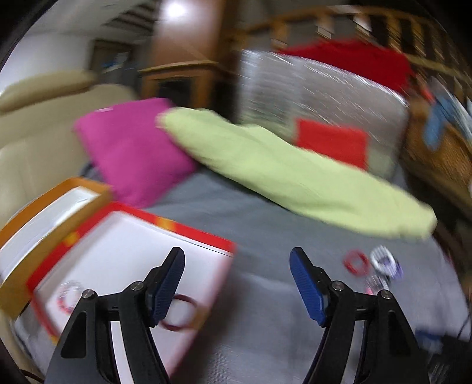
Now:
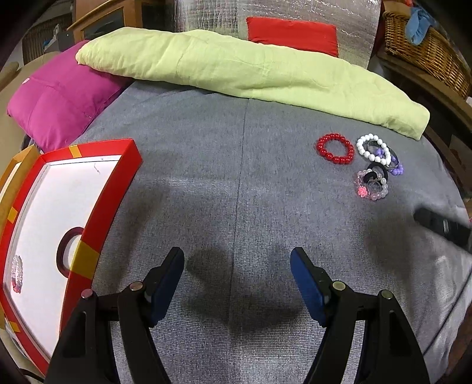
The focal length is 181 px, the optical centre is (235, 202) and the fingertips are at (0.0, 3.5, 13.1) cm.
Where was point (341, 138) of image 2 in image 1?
[361, 253]
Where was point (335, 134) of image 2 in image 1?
[357, 250]
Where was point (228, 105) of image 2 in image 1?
[287, 221]
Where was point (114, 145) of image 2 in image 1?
[214, 240]
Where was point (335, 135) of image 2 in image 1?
[357, 251]
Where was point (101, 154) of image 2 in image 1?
[196, 239]
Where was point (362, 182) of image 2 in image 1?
[370, 287]
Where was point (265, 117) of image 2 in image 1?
[312, 236]
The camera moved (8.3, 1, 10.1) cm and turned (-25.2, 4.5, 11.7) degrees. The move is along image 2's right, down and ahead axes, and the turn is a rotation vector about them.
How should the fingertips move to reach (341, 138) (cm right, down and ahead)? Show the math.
Same point in image 1: (361, 253)
Lens distortion: too large to triangulate
Depth by eye ≈ 21.7 cm
Right of the camera ≈ 15.2 cm
Down from the camera ≈ -9.2 cm
From the fingertips = (right, down, depth) - fingertips = (15.2, -9.2, 21.7) - (0.0, 3.5, 13.1) = (15.2, -12.7, 8.6) cm
Is that point where the fingertips would close? no
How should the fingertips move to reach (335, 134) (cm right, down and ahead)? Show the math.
Same point in image 1: (357, 250)
Lens distortion: too large to triangulate
Depth by eye ≈ 22.0 cm
Right of the camera ≈ 14.5 cm
Down from the camera ≈ -9.9 cm
From the fingertips = (right, down, depth) - fingertips = (14.5, -9.9, 22.0) - (0.0, 3.5, 13.1) = (14.5, -13.4, 8.9) cm
Is that point where the fingertips would close? no
